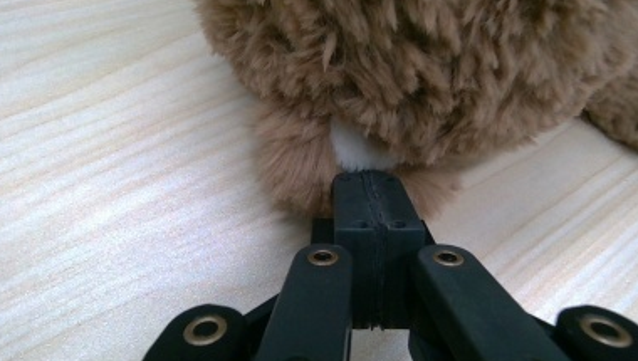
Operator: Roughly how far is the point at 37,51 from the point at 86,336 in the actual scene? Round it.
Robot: 11 cm
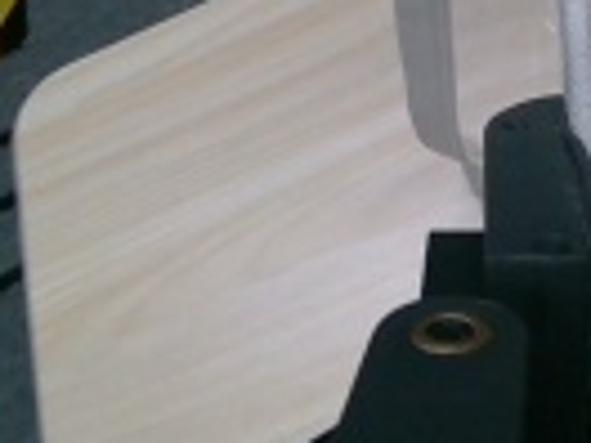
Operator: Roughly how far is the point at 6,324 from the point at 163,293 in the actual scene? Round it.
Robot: 93 cm
